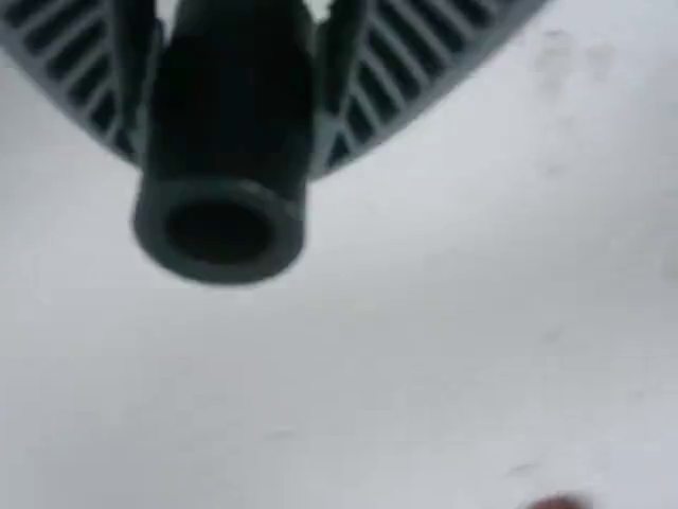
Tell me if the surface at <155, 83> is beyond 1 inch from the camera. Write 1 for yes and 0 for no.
1
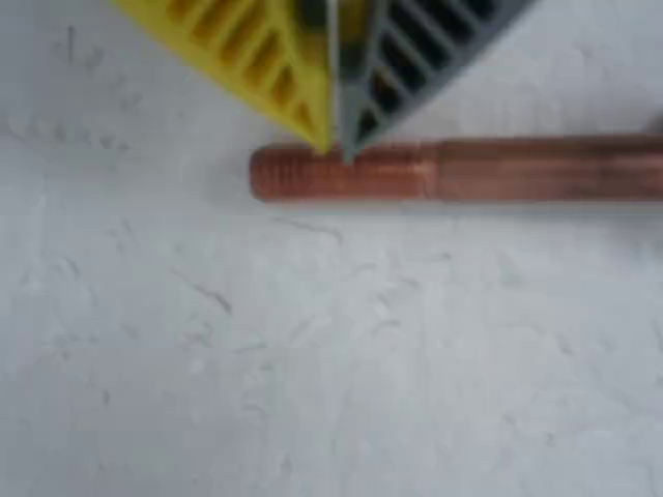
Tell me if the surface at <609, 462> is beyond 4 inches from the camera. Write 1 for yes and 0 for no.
1
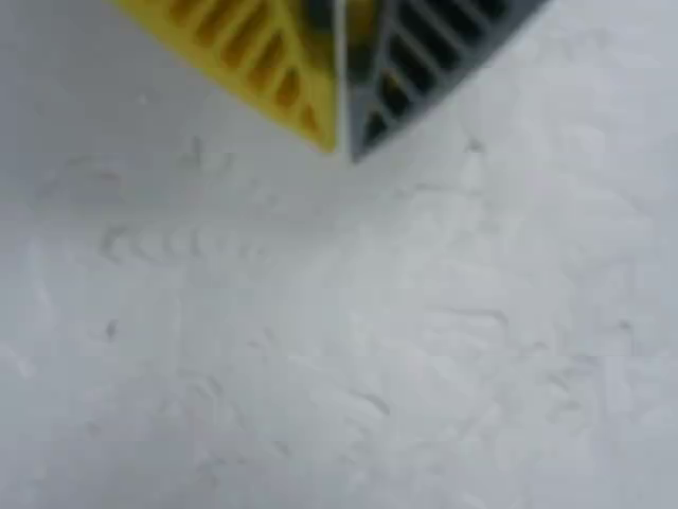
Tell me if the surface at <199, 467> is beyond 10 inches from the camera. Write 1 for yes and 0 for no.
0
